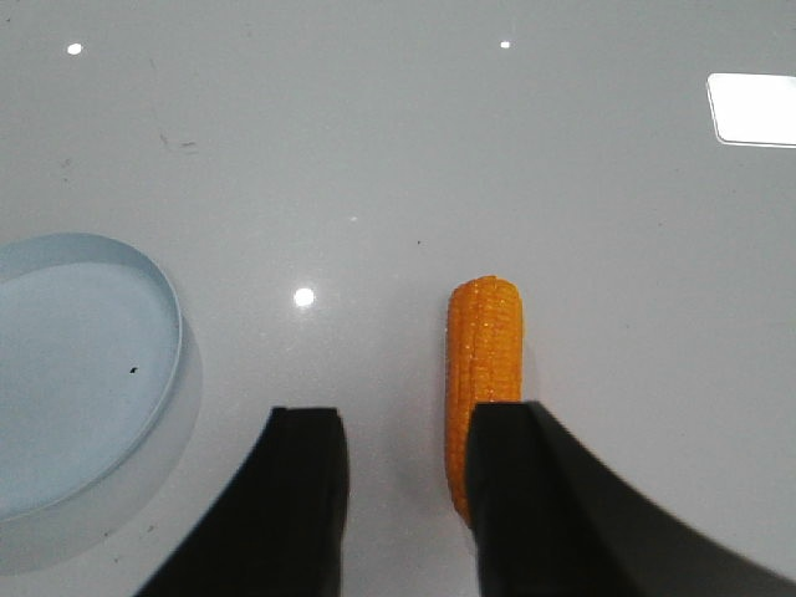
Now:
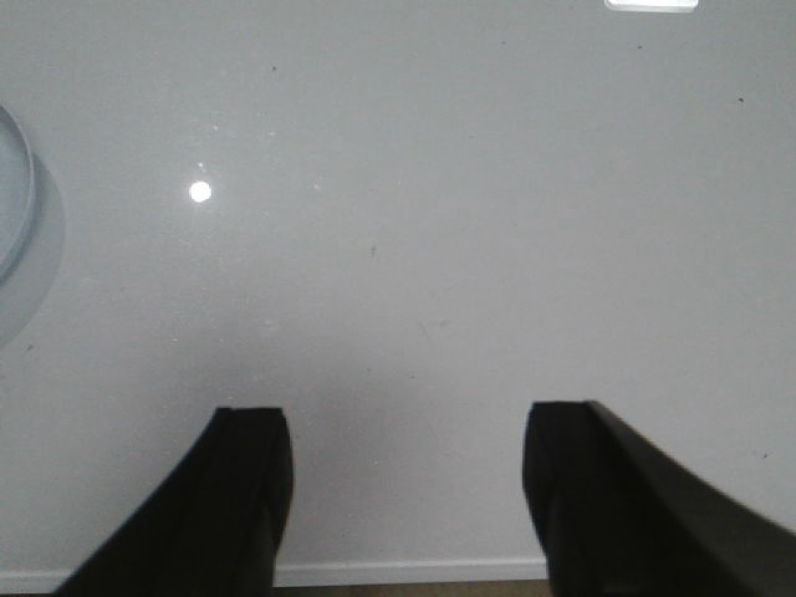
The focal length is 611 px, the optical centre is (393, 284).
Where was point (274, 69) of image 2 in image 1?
[416, 240]
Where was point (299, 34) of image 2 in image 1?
[443, 206]
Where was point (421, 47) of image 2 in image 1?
[568, 225]
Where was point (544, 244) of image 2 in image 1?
[716, 460]
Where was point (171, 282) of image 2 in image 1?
hidden
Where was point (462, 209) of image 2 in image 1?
[616, 409]
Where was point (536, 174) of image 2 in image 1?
[702, 374]
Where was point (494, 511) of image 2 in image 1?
out of view
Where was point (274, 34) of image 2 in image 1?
[418, 206]
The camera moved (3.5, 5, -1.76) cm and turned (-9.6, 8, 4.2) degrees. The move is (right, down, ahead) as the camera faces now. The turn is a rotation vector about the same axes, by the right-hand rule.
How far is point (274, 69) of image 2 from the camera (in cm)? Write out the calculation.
Same point in image 1: (416, 240)
Lens distortion: small
With the camera's turn undone = (416, 240) rotated by (9.6, -8, -4.2) degrees = (323, 136)
Disparity in y = 136 - 69 = 67 px
Pixels from centre = 136 - 284 = -148 px
Depth = (focal length × move down - pixels from centre × move ahead) / disparity = (611 × 5 - (-148) × (-1.76)) / 67 = (3055 - 260.48) / 67 = 2794.52 / 67 = 41.7 cm
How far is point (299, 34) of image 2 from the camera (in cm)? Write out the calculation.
Same point in image 1: (443, 206)
Lens distortion: small
With the camera's turn undone = (443, 206) rotated by (9.6, -8, -4.2) degrees = (348, 98)
Disparity in y = 98 - 34 = 64 px
Pixels from centre = 98 - 284 = -186 px
Depth = (focal length × move down - pixels from centre × move ahead) / disparity = (611 × 5 - (-186) × (-1.76)) / 64 = (3055 - 327.36) / 64 = 2727.64 / 64 = 42.6 cm
